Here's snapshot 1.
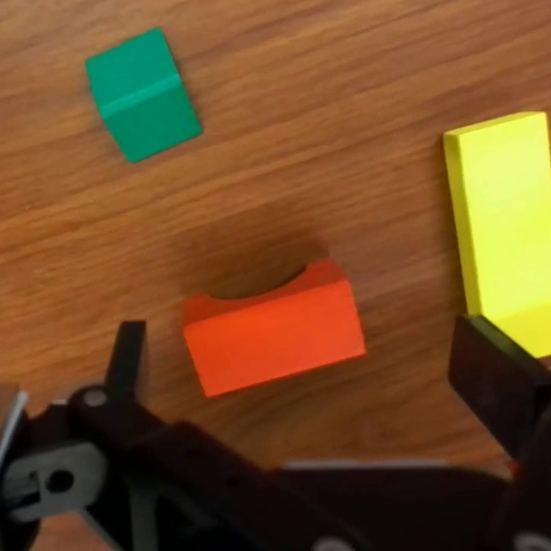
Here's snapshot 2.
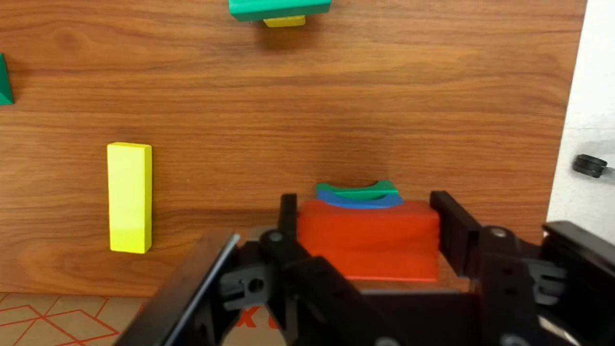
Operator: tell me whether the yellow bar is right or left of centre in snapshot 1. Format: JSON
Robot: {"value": "right"}
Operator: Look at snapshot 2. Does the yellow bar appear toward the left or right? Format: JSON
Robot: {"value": "left"}
